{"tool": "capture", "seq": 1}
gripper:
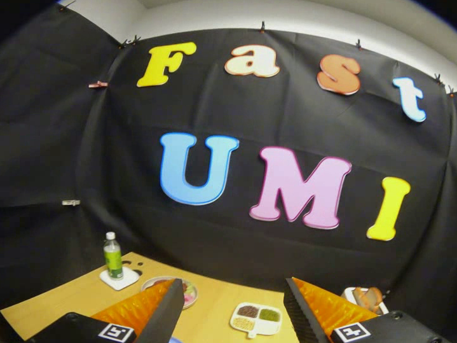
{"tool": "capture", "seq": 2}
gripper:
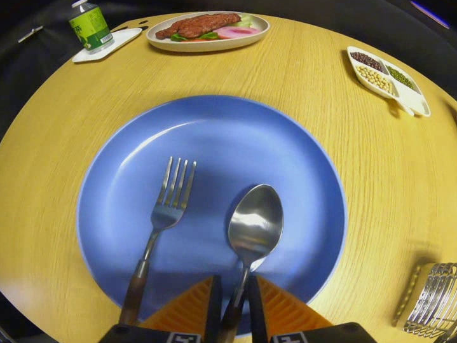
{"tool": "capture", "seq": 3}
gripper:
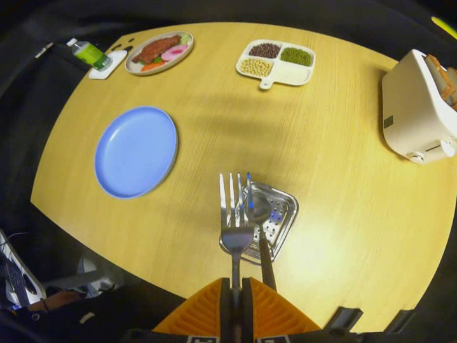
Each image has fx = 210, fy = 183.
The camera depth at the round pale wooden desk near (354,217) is 11.7 inches.
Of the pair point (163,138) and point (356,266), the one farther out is point (163,138).
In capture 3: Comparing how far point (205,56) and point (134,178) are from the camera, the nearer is point (134,178).
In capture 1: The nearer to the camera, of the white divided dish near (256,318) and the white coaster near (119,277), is the white divided dish.
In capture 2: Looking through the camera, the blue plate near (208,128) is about 7.2 inches away.
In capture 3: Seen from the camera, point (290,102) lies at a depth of 14.6 inches.
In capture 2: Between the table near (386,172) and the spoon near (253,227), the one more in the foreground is the spoon.
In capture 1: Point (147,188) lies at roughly 33.1 inches from the camera.
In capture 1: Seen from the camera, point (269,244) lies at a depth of 29.0 inches.
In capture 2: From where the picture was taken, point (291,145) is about 6.8 inches away.
